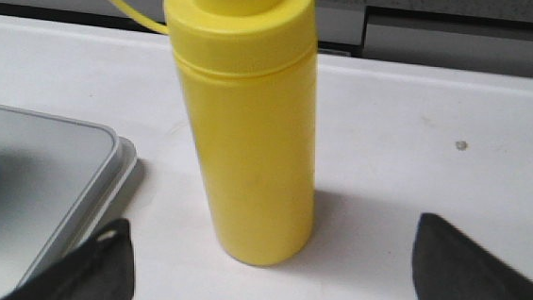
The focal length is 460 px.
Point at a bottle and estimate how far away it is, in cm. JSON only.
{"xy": [241, 9], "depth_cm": 16.7}
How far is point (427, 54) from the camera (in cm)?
41.6
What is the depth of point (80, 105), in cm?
38.7
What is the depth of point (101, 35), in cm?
46.1
